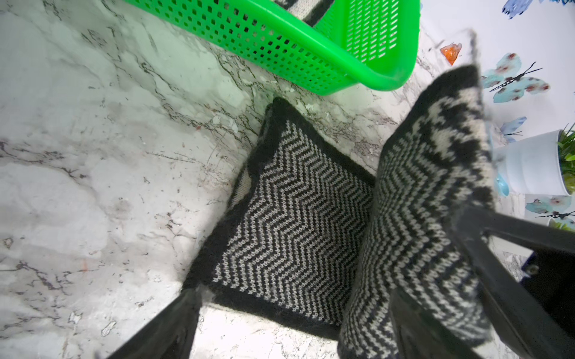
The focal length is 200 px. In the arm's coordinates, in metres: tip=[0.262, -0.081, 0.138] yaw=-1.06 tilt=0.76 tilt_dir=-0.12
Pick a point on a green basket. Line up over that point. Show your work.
Green basket: at (280, 46)
Spot straight below the gripper: (231, 252)
Error right in the picture ≈ 0.025 m
Error up in the picture ≈ 0.176 m
Picture right, in the arm's axes = (cos(yaw), sin(yaw)) = (cos(-1.06), sin(-1.06)) = (0.489, -0.872)
Picture up, in the arm's axes = (-sin(yaw), cos(yaw)) = (0.872, 0.489)
Move = error right × picture right + error up × picture up = 0.025 × (0.489, -0.872) + 0.176 × (0.872, 0.489) = (0.166, 0.064) m
New position = tip + move = (0.262, -0.081) + (0.166, 0.064) = (0.428, -0.017) m
Distance to move = √(0.166² + 0.064²) = 0.178 m
Already lined up (within 0.02 m)? 0.178 ≥ 0.02, so no
